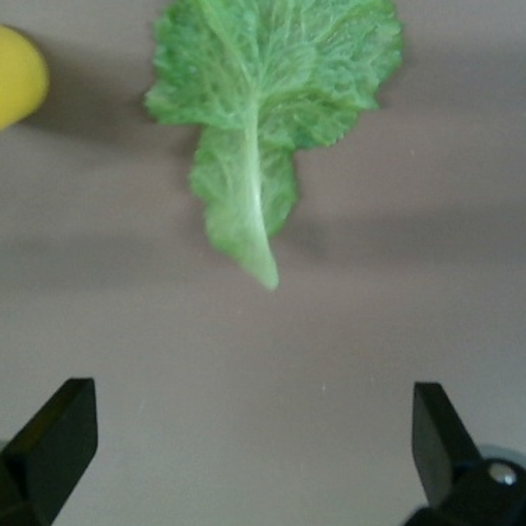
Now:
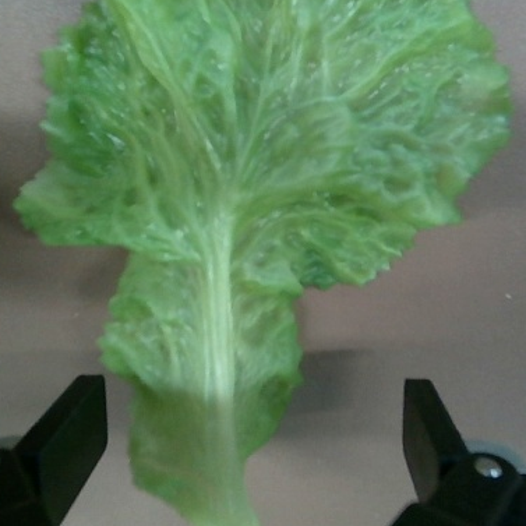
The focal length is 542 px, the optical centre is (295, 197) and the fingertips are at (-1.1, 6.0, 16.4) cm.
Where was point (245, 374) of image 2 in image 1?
[265, 191]
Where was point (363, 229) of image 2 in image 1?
[327, 114]
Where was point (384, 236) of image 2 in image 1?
[340, 118]
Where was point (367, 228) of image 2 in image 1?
[330, 113]
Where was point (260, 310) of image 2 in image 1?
[272, 158]
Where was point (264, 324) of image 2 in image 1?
[275, 166]
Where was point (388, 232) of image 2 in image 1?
[342, 115]
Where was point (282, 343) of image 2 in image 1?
[285, 177]
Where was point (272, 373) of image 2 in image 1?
[280, 191]
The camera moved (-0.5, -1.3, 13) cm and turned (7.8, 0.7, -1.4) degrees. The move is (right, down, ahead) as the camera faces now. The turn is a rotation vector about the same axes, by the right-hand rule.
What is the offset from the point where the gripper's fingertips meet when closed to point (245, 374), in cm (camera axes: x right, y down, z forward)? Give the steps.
Match in image 1: (265, 191)
Lens distortion: small
Corrected for the turn = (265, 191) rotated by (-7.8, -0.7, 1.4) degrees = (257, 264)
Disparity in y = 264 − 374 = -110 px
Pixels from centre = 264 − 197 = 67 px
Depth = (focal length × move down − pixels from centre × move ahead) / disparity = (542 × (-1.3) − 67 × 13) / (-110) = (-704.6 − 871) / (-110) = -1575.6 / (-110) = 14.3 cm
Right of the camera = (x − centre x) × depth / focal length = (245 − 295) × 14.3 / 542 = -1.3 cm
Down from the camera = (y − centre y) × depth / focal length = (374 − 197) × 14.3 / 542 = 4.7 cm
From the fingertips = (right, down, depth) − fingertips = (-1.3, 4.7, 14.3) − (-1.1, 6.0, 16.4) = (-0.2, -1.3, -2.1) cm
Is that point where the fingertips would close? maybe
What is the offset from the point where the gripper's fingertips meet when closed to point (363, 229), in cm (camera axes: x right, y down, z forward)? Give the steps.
Match in image 1: (327, 114)
Lens distortion: small
Corrected for the turn = (327, 114) rotated by (-7.8, -0.7, 1.4) degrees = (321, 189)
Disparity in x = 321 − 363 = -42 px
Pixels from centre = 321 − 295 = 26 px
Depth = (focal length × move right − pixels from centre × move ahead) / disparity = (542 × (-0.5) − 26 × 13) / (-42) = (-271 − 338) / (-42) = -609 / (-42) = 14.5 cm
Right of the camera = (x − centre x) × depth / focal length = (363 − 295) × 14.5 / 542 = 1.8 cm
Down from the camera = (y − centre y) × depth / focal length = (229 − 197) × 14.5 / 542 = 0.9 cm
From the fingertips = (right, down, depth) − fingertips = (1.8, 0.9, 14.5) − (-1.1, 6.0, 16.4) = (2.9, -5.1, -1.9) cm
Is that point where the fingertips would close? no
